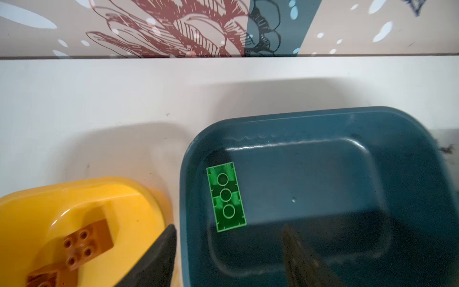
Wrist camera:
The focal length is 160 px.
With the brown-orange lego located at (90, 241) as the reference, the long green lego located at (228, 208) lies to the right in the picture.
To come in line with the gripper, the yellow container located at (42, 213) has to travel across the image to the right.
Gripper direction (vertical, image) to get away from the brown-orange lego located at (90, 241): up.
